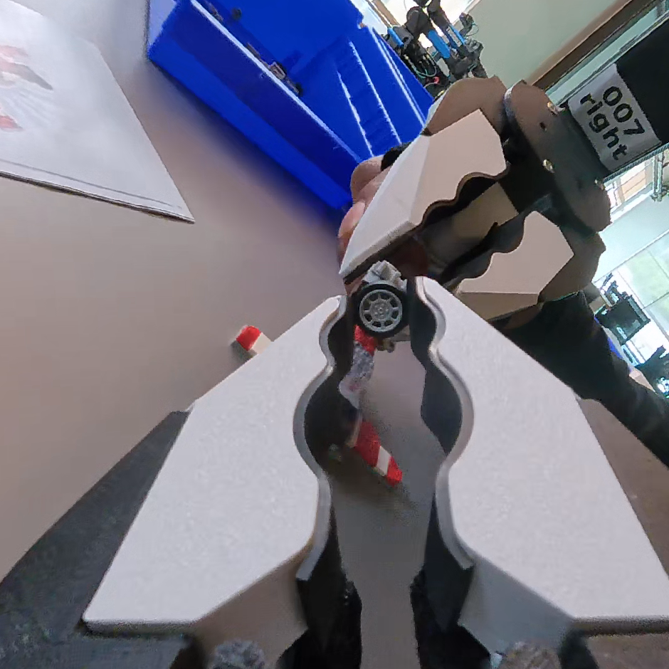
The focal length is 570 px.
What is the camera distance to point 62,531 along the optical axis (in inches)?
3.02

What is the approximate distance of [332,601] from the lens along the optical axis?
80 mm

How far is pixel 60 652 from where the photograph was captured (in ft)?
0.20

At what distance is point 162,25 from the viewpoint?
377 millimetres

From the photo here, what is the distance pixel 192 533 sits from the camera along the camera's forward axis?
0.245 feet

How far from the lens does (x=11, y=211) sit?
0.22 metres

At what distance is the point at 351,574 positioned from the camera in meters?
0.24

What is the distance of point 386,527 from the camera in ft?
0.92

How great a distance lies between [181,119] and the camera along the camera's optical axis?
0.38 metres

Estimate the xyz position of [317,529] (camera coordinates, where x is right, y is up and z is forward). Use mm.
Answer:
(-2, -26, 74)

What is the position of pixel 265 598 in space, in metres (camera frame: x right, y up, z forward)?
(-0.008, -0.031, 0.067)

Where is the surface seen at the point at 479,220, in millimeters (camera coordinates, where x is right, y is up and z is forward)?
(62, 47, 237)
